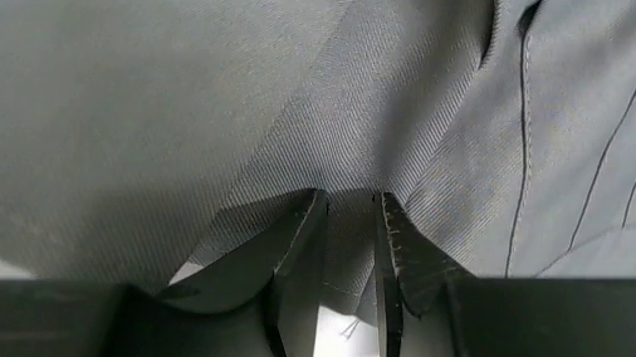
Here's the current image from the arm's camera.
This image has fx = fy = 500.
How far away from the fingertips is the pleats located at (577,67)? -> Around 0.098 m
